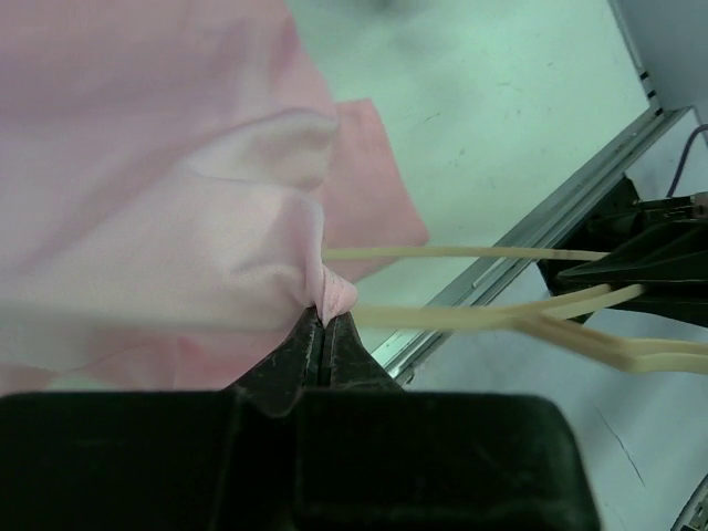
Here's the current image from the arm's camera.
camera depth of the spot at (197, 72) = 35.0 centimetres
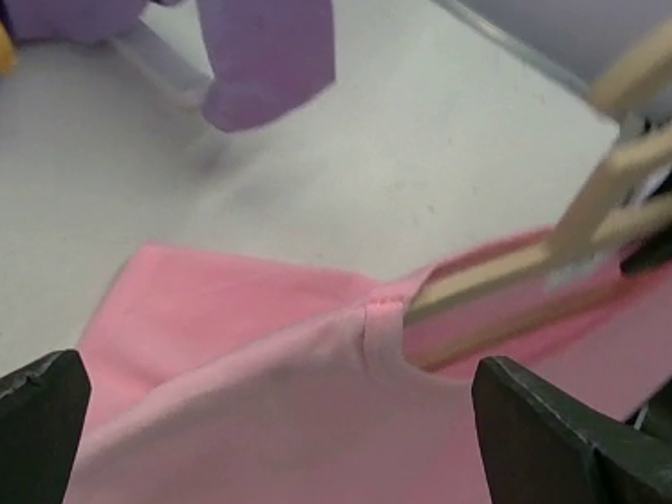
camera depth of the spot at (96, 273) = 51.8 centimetres
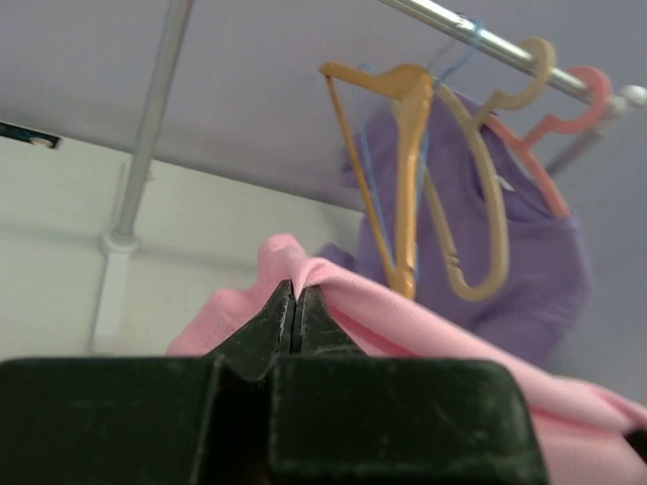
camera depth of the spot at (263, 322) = 10.2 centimetres
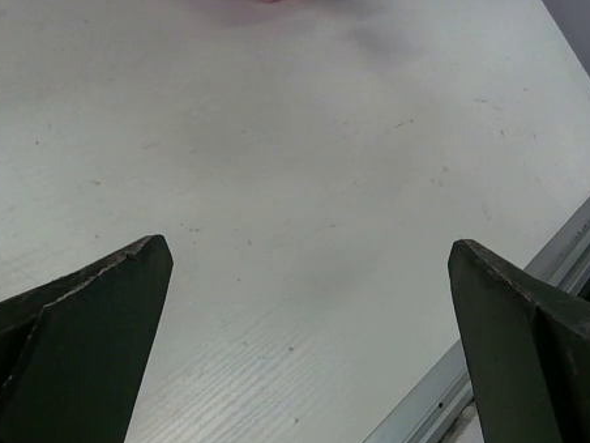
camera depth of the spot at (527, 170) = 47.1 centimetres
